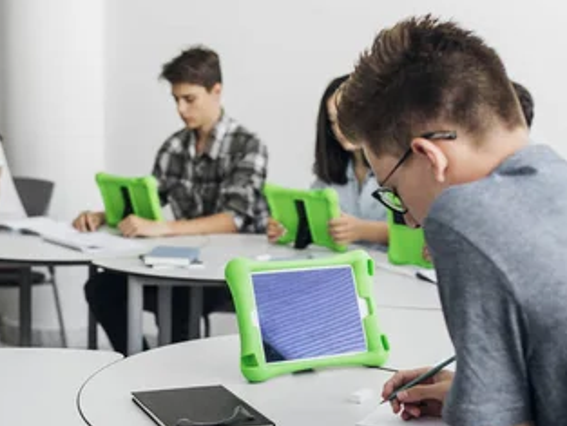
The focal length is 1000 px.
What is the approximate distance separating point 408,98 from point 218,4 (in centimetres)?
342

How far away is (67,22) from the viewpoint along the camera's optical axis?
15.7ft

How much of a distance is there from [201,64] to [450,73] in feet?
8.00

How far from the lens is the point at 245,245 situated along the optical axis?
344 centimetres

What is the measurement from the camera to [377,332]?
77.8 inches

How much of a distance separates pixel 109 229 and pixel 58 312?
1.07 meters

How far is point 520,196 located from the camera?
4.06 ft

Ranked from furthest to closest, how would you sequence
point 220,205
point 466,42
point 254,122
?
point 254,122
point 220,205
point 466,42

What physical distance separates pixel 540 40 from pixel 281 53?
3.76ft

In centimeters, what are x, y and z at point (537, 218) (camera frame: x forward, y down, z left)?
(122, 1, -31)

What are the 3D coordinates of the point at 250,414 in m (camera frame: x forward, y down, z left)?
(1.61, 0.33, 0.05)

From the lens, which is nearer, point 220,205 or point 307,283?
point 307,283

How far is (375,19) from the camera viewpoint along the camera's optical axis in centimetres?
442

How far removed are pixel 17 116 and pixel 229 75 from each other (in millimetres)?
1108

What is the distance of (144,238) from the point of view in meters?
3.53

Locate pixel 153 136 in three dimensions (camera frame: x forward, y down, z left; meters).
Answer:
(4.90, -0.37, 0.64)

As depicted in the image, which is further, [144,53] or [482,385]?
[144,53]

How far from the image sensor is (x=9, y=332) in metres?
5.07

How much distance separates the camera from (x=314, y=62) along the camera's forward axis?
4519 millimetres

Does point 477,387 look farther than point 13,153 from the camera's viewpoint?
No

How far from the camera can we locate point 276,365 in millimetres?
1849

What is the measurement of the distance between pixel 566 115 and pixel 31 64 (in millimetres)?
2502

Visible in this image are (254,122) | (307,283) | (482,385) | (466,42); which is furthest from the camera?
(254,122)
